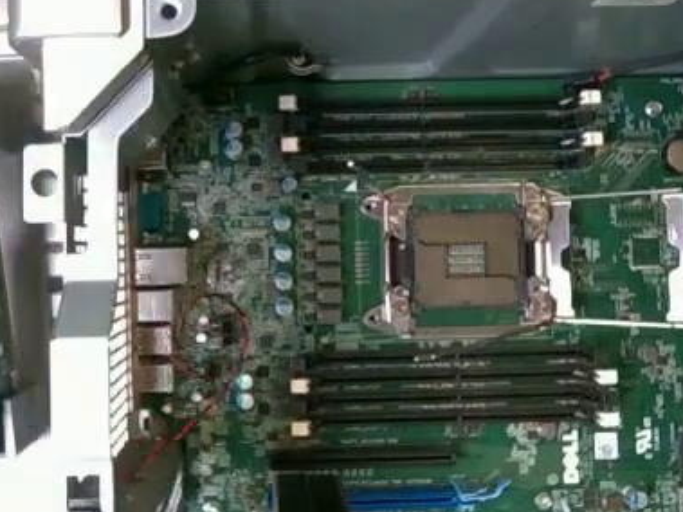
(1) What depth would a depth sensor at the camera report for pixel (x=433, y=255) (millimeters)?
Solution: About 364 millimeters
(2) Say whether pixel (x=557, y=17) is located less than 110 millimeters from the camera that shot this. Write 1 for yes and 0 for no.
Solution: 0
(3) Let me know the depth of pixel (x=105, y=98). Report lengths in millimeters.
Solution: About 208 millimeters
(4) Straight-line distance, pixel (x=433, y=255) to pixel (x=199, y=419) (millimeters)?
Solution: About 143 millimeters
